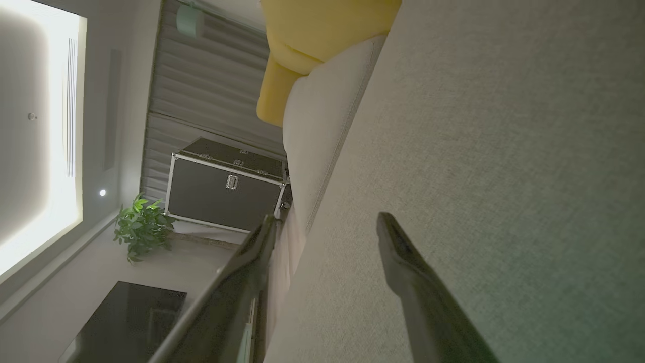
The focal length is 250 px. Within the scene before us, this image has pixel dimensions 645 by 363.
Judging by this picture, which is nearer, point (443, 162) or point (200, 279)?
point (443, 162)

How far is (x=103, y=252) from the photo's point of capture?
9.608 feet

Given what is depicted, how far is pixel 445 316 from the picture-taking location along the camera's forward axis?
0.063 metres

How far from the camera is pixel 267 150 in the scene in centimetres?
372.7

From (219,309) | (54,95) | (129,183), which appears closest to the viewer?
(219,309)

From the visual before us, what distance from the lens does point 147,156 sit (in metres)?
3.533

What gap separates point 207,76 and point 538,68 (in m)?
3.863

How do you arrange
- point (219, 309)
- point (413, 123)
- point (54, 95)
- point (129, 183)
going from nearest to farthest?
point (219, 309) → point (413, 123) → point (54, 95) → point (129, 183)

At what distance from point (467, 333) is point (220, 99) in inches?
152.79

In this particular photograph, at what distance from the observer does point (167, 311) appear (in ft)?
8.191

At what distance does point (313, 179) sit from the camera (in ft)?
2.182

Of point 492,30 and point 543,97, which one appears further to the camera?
point 492,30

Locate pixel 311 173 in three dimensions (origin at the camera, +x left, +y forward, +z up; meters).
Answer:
(0.032, 0.689, 0.077)

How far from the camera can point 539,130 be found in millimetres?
120

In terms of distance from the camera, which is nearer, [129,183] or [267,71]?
[267,71]

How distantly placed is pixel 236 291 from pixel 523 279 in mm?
126

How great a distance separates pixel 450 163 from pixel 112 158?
4335mm

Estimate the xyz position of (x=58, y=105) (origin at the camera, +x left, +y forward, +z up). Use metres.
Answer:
(2.490, 2.205, 0.903)

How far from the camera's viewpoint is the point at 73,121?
2.397 metres

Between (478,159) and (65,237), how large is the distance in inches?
158.28

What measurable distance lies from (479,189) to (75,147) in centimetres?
363.2

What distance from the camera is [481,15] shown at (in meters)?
0.177

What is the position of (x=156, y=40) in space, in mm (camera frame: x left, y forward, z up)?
(2072, 3008, 2013)
